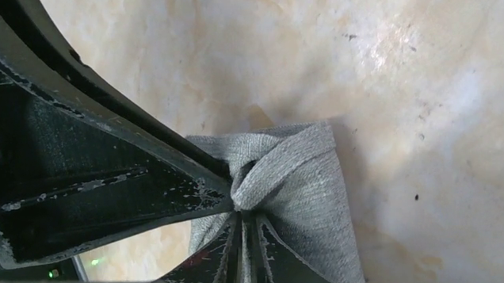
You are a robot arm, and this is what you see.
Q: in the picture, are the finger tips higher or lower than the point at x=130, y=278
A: higher
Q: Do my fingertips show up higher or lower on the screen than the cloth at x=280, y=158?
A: lower
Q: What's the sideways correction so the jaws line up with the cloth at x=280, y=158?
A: 0.012 m to the right
